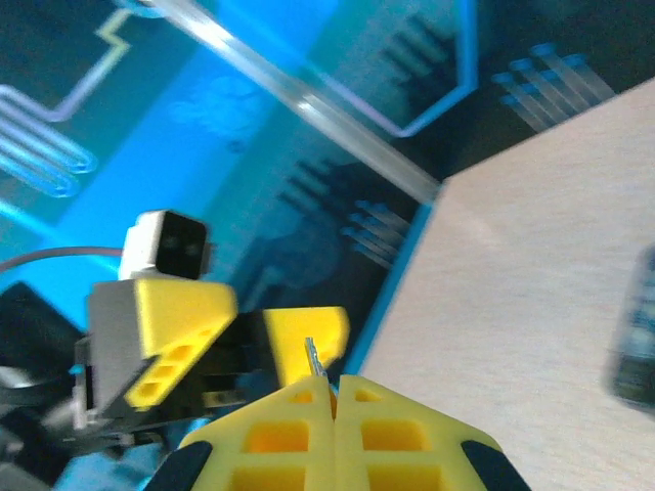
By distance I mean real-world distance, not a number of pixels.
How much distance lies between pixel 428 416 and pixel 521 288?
50.2 cm

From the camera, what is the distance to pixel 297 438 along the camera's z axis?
0.07 meters

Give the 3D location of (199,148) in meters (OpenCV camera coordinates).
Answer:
(-0.261, -0.202, 0.802)

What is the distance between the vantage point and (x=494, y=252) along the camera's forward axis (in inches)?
23.93

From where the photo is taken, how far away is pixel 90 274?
27.35 inches

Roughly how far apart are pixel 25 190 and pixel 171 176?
0.24m

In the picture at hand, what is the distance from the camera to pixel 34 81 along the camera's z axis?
70.8cm

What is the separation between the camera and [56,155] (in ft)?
2.32

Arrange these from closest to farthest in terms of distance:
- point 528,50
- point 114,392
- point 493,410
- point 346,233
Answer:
point 114,392, point 493,410, point 528,50, point 346,233

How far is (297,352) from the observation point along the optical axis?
26.2 centimetres

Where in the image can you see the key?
(314, 358)

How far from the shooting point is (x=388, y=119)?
84.1 centimetres

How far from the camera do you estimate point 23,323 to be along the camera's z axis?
0.24 meters

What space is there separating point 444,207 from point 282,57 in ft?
1.51

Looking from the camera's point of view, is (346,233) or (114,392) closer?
(114,392)

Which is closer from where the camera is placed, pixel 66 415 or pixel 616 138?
pixel 66 415

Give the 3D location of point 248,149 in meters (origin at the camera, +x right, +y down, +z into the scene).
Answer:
(-0.169, -0.209, 0.838)

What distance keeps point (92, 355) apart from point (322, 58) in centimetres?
74.8
